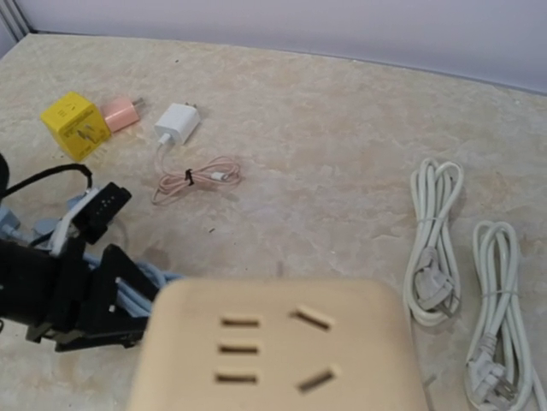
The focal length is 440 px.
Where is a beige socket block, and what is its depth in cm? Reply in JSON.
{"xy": [232, 344], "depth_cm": 7.7}
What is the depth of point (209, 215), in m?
0.463
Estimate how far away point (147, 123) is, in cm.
56.8
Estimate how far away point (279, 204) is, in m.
0.458
